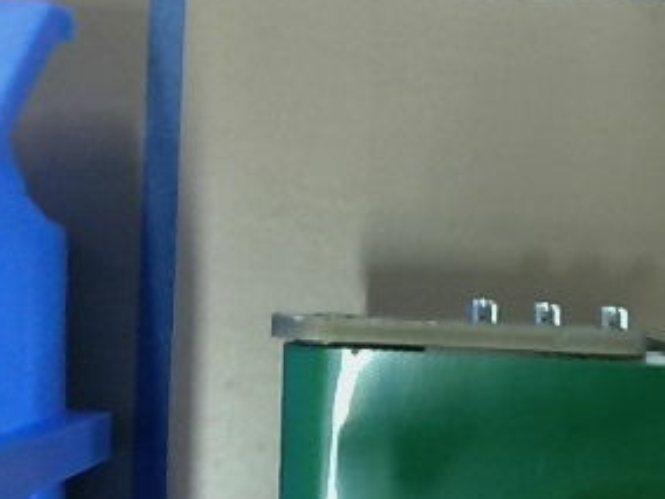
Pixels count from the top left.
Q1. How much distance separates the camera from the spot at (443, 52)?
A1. Approx. 11.8 inches

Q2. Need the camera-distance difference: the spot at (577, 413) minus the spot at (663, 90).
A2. Approx. -2.6 inches

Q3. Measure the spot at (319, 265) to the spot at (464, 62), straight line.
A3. Approx. 2.7 inches

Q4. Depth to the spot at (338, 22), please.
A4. Approx. 12.0 inches

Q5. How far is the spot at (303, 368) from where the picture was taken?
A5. Approx. 9.2 inches

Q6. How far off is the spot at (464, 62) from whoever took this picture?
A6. Approx. 11.8 inches

